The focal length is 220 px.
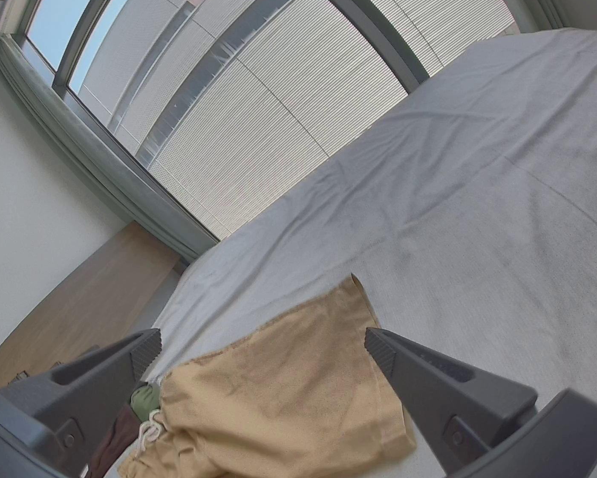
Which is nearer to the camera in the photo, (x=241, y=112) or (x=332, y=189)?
(x=332, y=189)

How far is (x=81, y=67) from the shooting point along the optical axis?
28.71 inches

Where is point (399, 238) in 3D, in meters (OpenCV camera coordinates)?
(0.154, 0.000, 0.327)

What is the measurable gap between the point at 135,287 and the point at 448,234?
1.282m

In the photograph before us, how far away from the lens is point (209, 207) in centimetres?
124.2

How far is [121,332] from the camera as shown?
0.786 m

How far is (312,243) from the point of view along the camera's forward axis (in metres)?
0.498

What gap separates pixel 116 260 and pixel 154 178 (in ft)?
1.804

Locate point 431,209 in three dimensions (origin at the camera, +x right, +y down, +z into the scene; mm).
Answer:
(204, -42, 314)

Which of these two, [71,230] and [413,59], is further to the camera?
[71,230]

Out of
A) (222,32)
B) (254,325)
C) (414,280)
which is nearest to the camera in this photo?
(414,280)

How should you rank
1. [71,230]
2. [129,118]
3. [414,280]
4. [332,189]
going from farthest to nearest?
[129,118] > [71,230] > [332,189] > [414,280]

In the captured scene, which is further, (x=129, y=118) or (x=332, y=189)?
(x=129, y=118)

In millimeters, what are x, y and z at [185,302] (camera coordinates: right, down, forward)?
(-463, 274, 830)

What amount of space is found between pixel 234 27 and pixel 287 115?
514 mm

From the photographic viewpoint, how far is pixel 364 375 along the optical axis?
0.217 metres

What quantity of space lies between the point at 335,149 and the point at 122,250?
1279mm

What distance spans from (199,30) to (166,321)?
1.385 m

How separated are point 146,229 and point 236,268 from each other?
89.4 centimetres

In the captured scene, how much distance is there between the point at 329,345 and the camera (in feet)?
0.889

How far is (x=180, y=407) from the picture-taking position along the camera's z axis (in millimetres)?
266

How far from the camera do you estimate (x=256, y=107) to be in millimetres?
946

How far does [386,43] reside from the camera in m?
0.695
